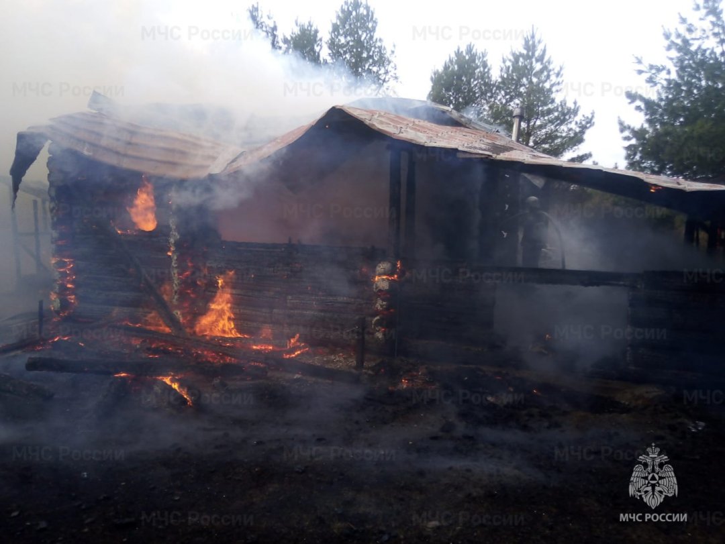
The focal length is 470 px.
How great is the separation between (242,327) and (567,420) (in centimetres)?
704

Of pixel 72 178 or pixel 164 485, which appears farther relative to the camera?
pixel 72 178

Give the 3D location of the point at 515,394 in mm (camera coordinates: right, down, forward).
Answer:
(2516, 2004, 7652)

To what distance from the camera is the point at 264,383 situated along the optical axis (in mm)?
8250

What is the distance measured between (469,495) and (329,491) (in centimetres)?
149

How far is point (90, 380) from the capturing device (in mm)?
8180

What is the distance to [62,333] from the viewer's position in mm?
10875

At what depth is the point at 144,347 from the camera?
9.74 metres

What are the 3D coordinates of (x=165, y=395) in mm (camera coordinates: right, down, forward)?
(-3046, 1909, 7211)

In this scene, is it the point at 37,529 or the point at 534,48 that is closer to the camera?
the point at 37,529

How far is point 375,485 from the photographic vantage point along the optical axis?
16.9 ft

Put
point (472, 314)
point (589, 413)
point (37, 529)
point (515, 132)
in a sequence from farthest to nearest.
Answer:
point (515, 132) > point (472, 314) > point (589, 413) > point (37, 529)

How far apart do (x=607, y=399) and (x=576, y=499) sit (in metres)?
3.00

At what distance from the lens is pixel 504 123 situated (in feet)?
86.7

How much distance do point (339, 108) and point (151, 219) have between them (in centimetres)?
610

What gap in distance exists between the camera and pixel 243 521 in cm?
451

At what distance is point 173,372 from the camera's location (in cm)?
820

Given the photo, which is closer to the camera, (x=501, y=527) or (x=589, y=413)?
(x=501, y=527)

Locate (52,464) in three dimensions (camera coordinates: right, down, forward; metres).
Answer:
(-3.68, 2.29, 5.54)

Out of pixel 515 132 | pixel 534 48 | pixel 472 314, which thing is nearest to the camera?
pixel 472 314

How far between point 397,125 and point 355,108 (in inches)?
32.8

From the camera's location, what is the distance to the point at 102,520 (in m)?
4.50

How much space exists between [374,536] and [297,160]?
7.75m
